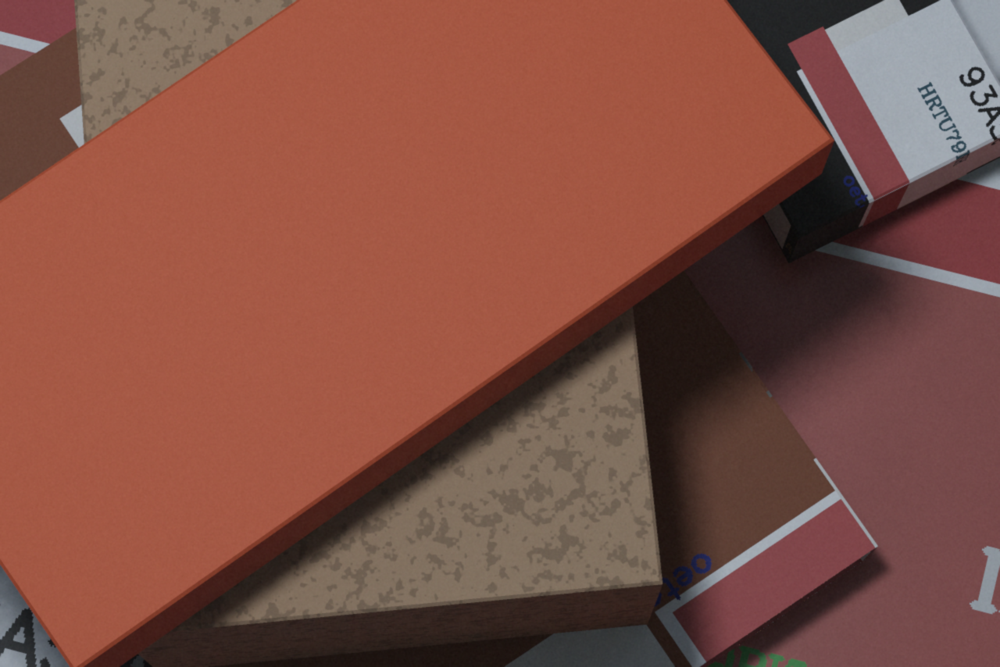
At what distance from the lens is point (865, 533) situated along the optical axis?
31.32 inches

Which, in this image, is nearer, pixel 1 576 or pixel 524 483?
pixel 524 483

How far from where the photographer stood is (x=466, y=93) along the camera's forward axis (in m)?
0.700

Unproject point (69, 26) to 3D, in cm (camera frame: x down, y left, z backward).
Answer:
(-8.9, 12.4, -85.1)

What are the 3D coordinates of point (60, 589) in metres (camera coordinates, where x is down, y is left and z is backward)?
(0.059, 0.101, -0.675)

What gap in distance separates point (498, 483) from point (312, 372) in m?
0.057

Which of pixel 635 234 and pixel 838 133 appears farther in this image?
pixel 838 133

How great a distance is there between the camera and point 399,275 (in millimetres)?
691

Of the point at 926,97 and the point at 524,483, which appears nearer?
the point at 524,483

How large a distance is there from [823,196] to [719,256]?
0.041 meters

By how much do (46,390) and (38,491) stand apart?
0.024 metres

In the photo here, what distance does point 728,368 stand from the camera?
804mm

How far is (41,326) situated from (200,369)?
0.127ft

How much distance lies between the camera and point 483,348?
687 millimetres

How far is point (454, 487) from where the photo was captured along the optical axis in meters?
0.712

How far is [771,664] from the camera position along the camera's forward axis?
811 millimetres

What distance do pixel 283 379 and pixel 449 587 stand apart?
6.7 cm

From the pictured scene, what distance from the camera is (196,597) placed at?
68.7 cm

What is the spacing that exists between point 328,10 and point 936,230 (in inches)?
8.52

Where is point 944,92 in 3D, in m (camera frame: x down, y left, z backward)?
(-0.067, -0.123, -0.814)

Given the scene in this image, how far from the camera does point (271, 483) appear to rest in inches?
26.79
